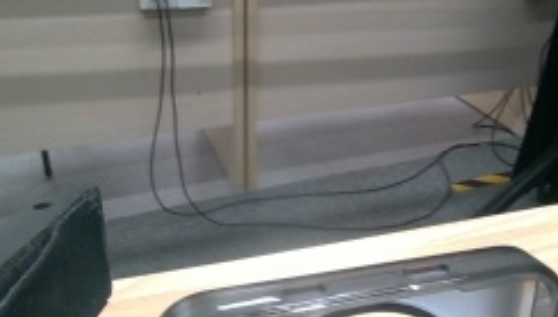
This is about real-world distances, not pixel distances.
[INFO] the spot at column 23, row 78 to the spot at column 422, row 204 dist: 1.21m
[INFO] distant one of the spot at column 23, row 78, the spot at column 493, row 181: The spot at column 493, row 181
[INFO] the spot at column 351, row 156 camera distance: 1.83m
